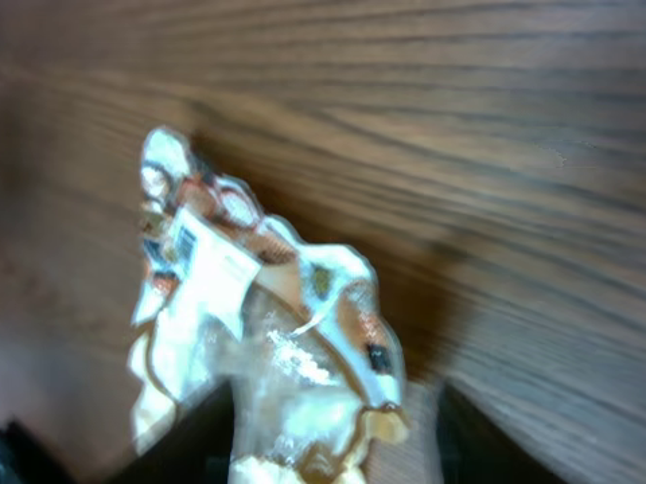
Of pixel (162,447) and pixel (88,256), the one farther from the camera is pixel (88,256).
The depth of pixel (16,351) is 16.4 inches.
As for pixel (489,278) and pixel (90,449), the farther away is pixel (90,449).
As for pixel (98,272) and pixel (456,287), the farther away is pixel (98,272).
